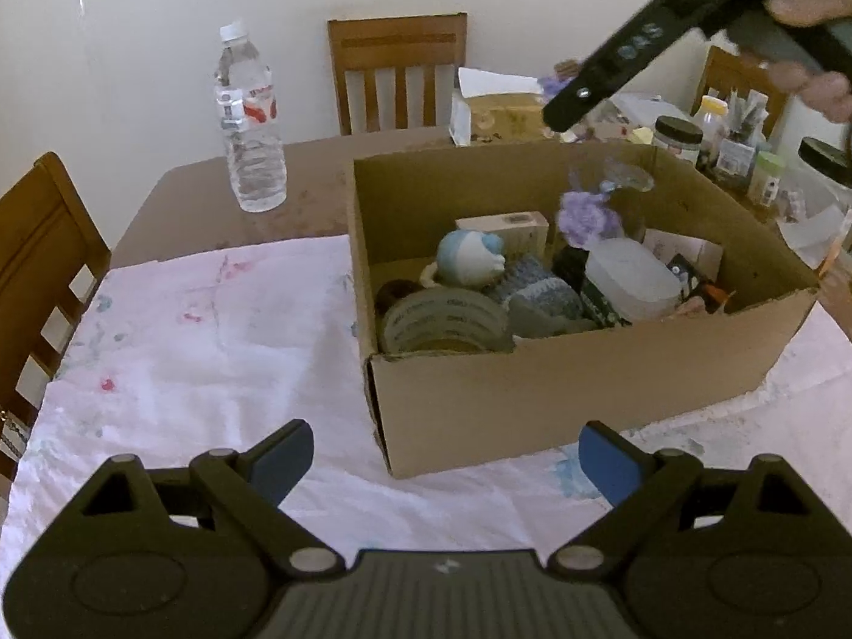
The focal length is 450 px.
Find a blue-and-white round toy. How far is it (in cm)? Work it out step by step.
Pixel: (470, 259)
Endpoints: (437, 256), (505, 262)
Size in pixels = sqrt((505 - 437)^2 + (262 - 256)^2) = 68 px
Real size: about 5.0 cm
Distance = focal length * real size / size in pixels = 450 * 5.0 / 68 = 33.1 cm
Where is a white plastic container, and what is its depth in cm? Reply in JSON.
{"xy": [628, 286], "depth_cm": 25.7}
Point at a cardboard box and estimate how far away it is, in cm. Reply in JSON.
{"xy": [443, 410], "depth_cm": 20.9}
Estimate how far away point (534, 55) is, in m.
1.20
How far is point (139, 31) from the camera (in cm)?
87.4
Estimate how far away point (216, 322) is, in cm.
33.9
